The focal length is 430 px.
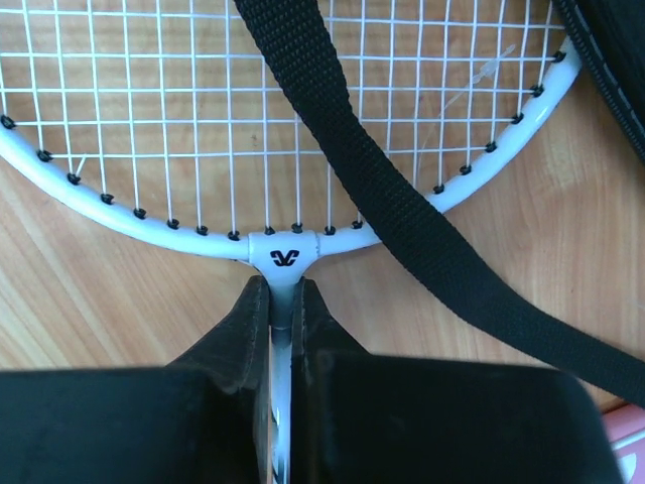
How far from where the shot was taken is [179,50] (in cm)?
11.9

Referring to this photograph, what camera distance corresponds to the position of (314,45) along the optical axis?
0.399 feet

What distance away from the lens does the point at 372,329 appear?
0.170 meters

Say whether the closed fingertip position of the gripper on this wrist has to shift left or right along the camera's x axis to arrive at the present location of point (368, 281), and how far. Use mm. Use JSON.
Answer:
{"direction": "right", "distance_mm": 37}

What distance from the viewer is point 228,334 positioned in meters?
0.095

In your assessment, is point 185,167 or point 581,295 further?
point 581,295

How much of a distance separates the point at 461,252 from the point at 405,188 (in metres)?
0.032

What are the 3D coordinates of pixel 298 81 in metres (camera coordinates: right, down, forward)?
(-0.007, -0.046, 0.124)

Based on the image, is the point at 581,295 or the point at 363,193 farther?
the point at 581,295

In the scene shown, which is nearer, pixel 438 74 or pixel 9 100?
pixel 9 100

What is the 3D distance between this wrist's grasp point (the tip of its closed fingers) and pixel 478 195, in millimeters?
84

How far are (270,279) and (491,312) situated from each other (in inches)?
3.55

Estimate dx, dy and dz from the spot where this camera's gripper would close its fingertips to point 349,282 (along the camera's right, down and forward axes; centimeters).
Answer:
(3.0, -0.2, 1.2)

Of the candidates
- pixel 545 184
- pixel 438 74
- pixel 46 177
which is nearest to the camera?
pixel 46 177

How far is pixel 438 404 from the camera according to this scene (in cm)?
3.4

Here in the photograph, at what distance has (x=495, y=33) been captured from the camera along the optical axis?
140mm

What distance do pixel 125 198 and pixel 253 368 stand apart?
0.081 metres

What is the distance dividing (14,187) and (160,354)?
0.074 meters

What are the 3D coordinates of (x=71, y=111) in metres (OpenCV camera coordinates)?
(-0.073, -0.038, 0.117)

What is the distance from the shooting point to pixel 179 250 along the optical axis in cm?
12.7

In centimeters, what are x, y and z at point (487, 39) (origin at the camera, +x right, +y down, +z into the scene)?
(5.1, -6.4, 14.0)

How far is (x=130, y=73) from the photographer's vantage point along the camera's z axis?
0.118m

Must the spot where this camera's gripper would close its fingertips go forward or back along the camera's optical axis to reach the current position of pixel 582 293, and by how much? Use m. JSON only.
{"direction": "forward", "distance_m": 0.041}

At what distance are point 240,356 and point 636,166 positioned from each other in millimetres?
168

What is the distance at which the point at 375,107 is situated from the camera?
0.139 meters

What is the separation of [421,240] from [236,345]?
0.076m

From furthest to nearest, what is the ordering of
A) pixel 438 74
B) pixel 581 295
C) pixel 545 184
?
pixel 581 295
pixel 545 184
pixel 438 74
